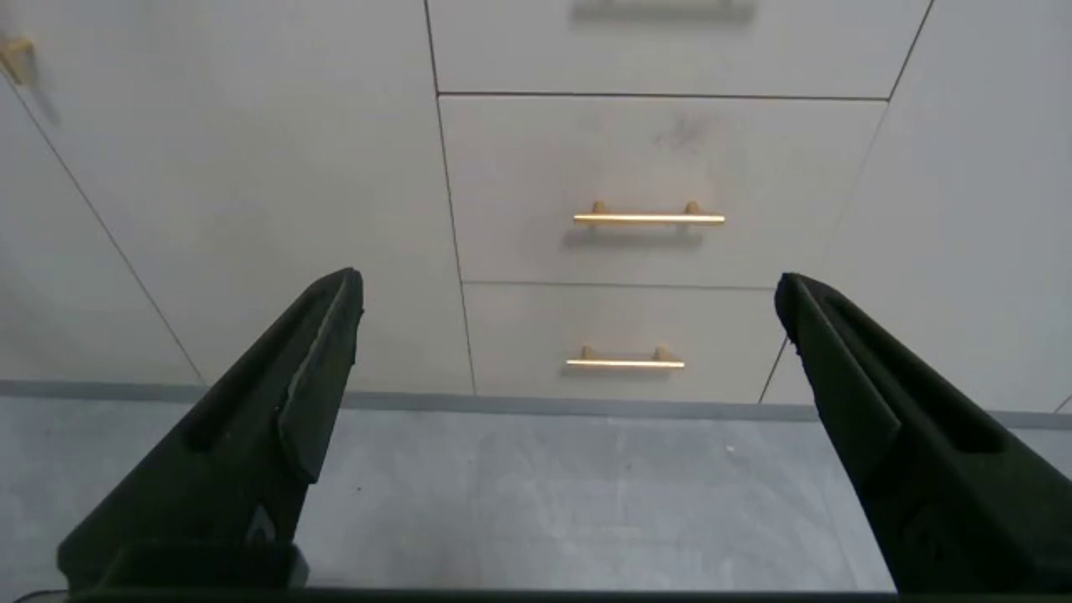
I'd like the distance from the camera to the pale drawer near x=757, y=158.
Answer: 53.7 cm
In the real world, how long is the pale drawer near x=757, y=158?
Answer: 41.1 cm
